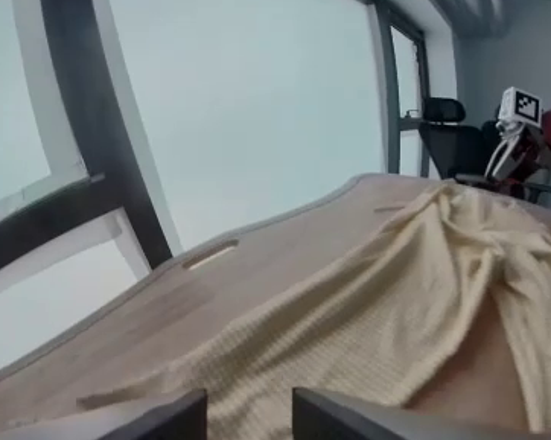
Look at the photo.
Input: How far does the camera sit from point <105, 183>? No need to be exact.
Output: 504 mm
Input: Need to know the nearer one: point <191, 343> or point <372, 168>.
Output: point <191, 343>
Input: Point <105, 183> is how far from point <212, 66>? No need to be exact.
Output: 534 mm
Input: What depth does the camera see point <212, 66> at? No need to be exact.
Output: 739 mm
Input: Where along the depth axis is point <449, 291>, counting from the camera? No need to be exact.
Output: 239 mm
